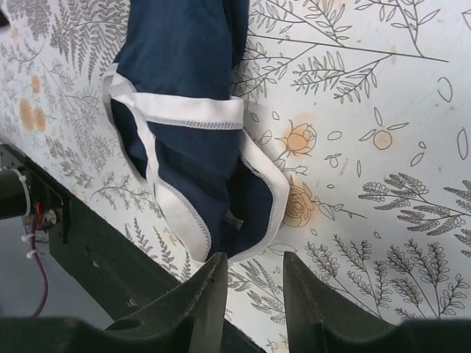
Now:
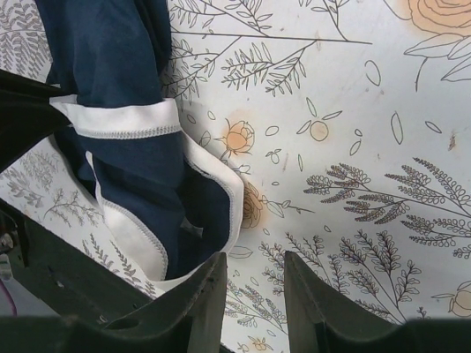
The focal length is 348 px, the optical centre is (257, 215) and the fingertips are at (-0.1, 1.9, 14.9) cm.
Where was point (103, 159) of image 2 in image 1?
[167, 143]
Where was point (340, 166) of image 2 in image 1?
[399, 175]
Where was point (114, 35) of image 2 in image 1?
[200, 32]
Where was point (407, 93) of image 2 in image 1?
out of view
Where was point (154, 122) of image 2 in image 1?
[224, 116]
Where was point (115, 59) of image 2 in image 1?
[197, 54]
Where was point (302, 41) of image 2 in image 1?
[378, 54]
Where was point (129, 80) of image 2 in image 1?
[207, 75]
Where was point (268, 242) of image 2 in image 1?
[314, 242]
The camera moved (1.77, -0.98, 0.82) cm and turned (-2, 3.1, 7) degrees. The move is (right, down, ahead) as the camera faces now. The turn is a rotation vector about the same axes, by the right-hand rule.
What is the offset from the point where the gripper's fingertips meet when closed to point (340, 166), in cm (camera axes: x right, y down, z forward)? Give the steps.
Same point in image 1: (399, 175)
Lens distortion: small
Corrected for the turn = (399, 175) rotated by (2, -3.1, -7) degrees = (372, 148)
Parallax in x = 372 - 340 = 32 px
Pixels from centre = 372 - 257 = 115 px
Depth = (focal length * move right - pixels from centre * move ahead) / parallax = (348 * 1.77 - 115 * 0.82) / 32 = (615.96 - 94.3) / 32 = 521.66 / 32 = 16.3 cm
Right of the camera = (x - centre x) * depth / focal length = (340 - 257) * 16.3 / 348 = 3.9 cm
Down from the camera = (y - centre y) * depth / focal length = (166 - 215) * 16.3 / 348 = -2.3 cm
From the fingertips = (right, down, depth) - fingertips = (3.9, -2.3, 16.3) - (-0.1, 1.9, 14.9) = (4.0, -4.2, 1.4) cm
If I closed now, would that point be between the fingertips? no
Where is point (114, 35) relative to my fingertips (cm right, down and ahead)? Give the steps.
Same point in image 1: (200, 32)
Lens distortion: small
Corrected for the turn = (200, 32) rotated by (2, -3.1, -7) degrees = (156, 24)
Parallax in x = 156 - 114 = 42 px
Pixels from centre = 156 - 257 = -101 px
Depth = (focal length * move right - pixels from centre * move ahead) / parallax = (348 * 1.77 - (-101) * 0.82) / 42 = (615.96 - (-82.82)) / 42 = 698.78 / 42 = 16.6 cm
Right of the camera ≈ -7.0 cm
Down from the camera ≈ -8.7 cm
From the fingertips = (right, down, depth) - fingertips = (-7.0, -8.7, 16.6) - (-0.1, 1.9, 14.9) = (-6.9, -10.6, 1.7) cm
If I closed now, would that point be between the fingertips? no
